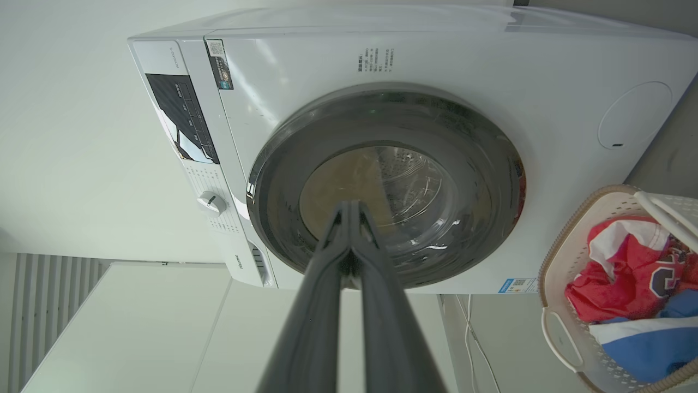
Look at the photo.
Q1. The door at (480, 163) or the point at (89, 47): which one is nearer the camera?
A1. door at (480, 163)

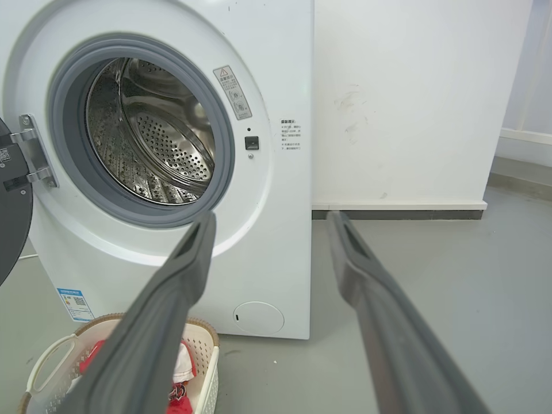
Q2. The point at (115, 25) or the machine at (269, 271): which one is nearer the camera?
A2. point at (115, 25)

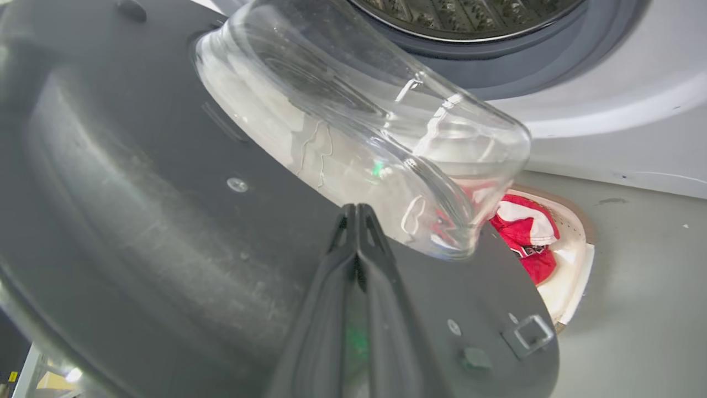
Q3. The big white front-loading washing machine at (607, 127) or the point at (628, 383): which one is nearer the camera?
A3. big white front-loading washing machine at (607, 127)

